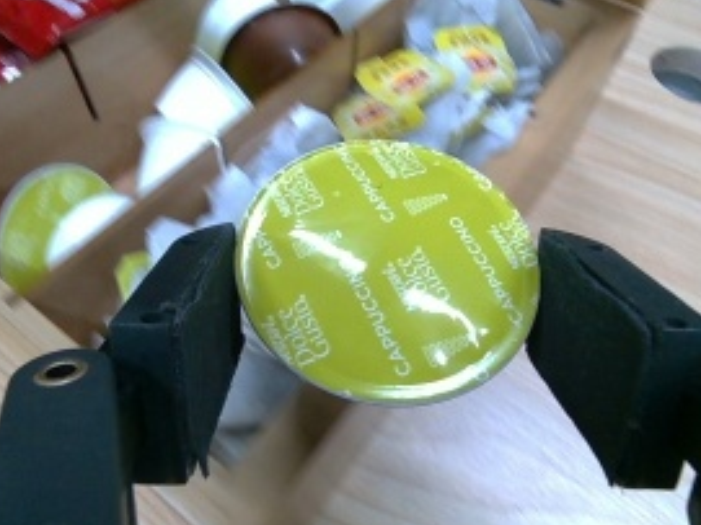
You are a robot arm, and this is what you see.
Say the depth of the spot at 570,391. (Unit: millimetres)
Approximately 84 mm
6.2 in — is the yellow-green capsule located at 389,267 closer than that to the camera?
Yes
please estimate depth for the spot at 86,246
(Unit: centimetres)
Approximately 14.5 cm
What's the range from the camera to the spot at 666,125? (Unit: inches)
Approximately 11.3 in
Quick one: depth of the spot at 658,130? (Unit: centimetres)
Approximately 28.4 cm
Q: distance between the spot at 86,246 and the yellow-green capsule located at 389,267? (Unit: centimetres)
Approximately 9.6 cm
